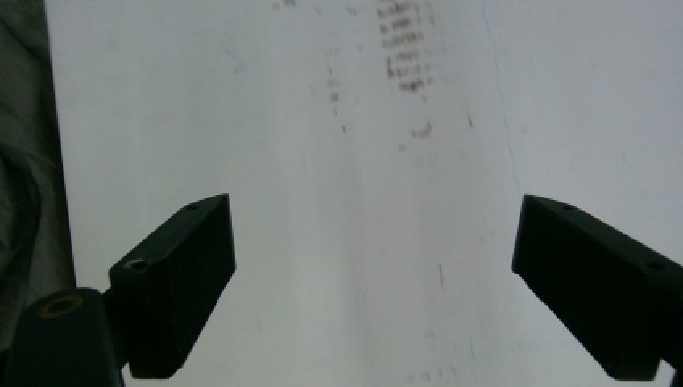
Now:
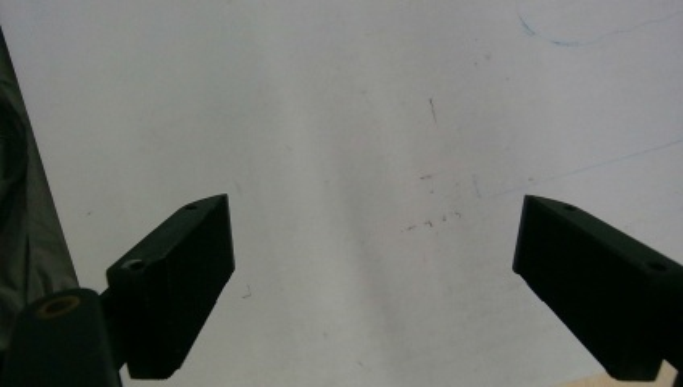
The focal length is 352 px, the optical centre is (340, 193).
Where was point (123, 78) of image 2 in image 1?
[166, 209]
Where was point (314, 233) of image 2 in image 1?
[323, 373]
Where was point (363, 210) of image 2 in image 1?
[369, 357]
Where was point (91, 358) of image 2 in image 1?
on the gripper
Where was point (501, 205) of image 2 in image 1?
[491, 365]
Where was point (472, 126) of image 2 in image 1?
[472, 292]
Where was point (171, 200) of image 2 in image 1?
hidden
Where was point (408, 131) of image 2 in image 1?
[417, 290]
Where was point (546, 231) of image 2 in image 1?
on the gripper
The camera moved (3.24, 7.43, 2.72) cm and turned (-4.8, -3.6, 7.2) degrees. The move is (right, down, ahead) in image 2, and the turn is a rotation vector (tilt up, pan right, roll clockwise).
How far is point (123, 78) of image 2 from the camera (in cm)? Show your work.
Match in image 1: (166, 209)
Lens distortion: small
Corrected for the turn = (166, 209) rotated by (4.8, 3.6, -7.2) degrees = (195, 199)
Disparity in y = 199 - 78 = 121 px
Pixels from centre = 199 - 193 = 6 px
Depth = (focal length * move down - pixels from centre * move ahead) / disparity = (352 * 7.43 - 6 * 2.72) / 121 = (2615.36 - 16.32) / 121 = 2599.04 / 121 = 21.5 cm
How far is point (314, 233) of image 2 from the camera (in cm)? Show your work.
Match in image 1: (323, 373)
Lens distortion: small
Corrected for the turn = (323, 373) rotated by (4.8, 3.6, -7.2) degrees = (365, 337)
Disparity in y = 337 - 233 = 104 px
Pixels from centre = 337 - 193 = 144 px
Depth = (focal length * move down - pixels from centre * move ahead) / disparity = (352 * 7.43 - 144 * 2.72) / 104 = (2615.36 - 391.68) / 104 = 2223.68 / 104 = 21.4 cm
